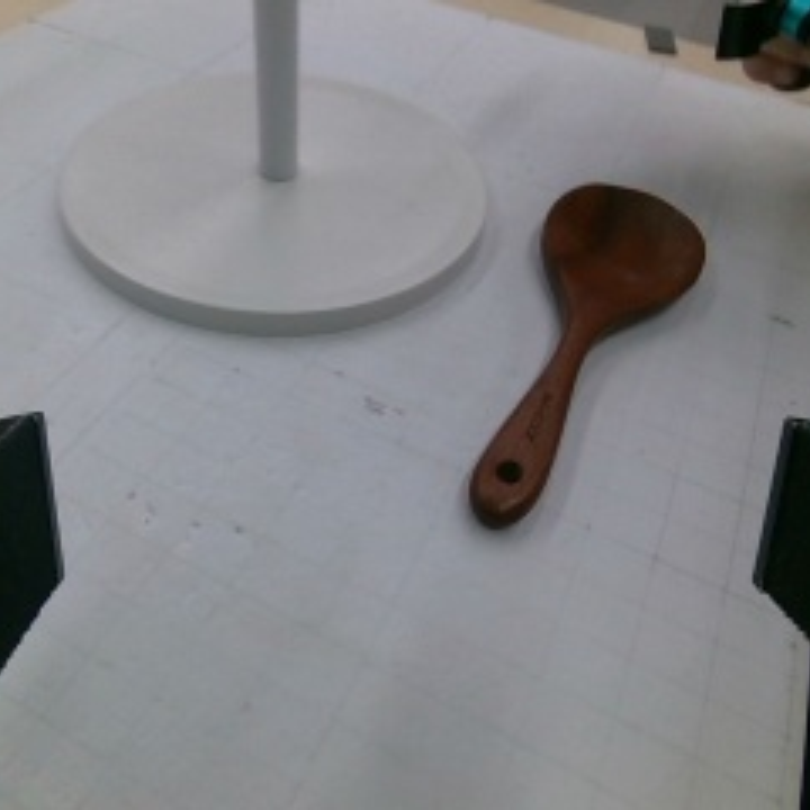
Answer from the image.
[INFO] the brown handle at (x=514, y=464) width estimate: 0.7 inches
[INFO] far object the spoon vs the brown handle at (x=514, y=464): The spoon
